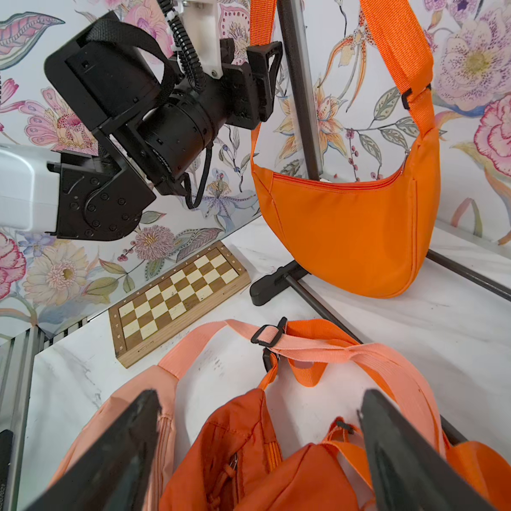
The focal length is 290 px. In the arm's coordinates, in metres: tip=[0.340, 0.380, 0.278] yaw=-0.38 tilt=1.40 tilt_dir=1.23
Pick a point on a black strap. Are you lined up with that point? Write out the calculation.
Black strap: pixel (116, 33)
Going straight down, the gripper lands: below the image
Gap right in the image ≈ -0.070 m
Gap up in the image ≈ 0.182 m
Image right, in the arm's axes = (cos(yaw), sin(yaw)) = (cos(-0.38), sin(-0.38)) = (0.929, -0.371)
Image up, in the arm's axes = (-sin(yaw), cos(yaw)) = (0.371, 0.929)
Move = gap right * image right + gap up * image up = -0.070 * (0.929, -0.371) + 0.182 * (0.371, 0.929) = (0.002, 0.195) m
Target = tip + move = (0.340, 0.380) + (0.002, 0.195) = (0.342, 0.575) m
Length of the move = sqrt(0.002^2 + 0.195^2) = 0.195 m
Lined up (within 0.02 m)? 0.195 >= 0.02, so no
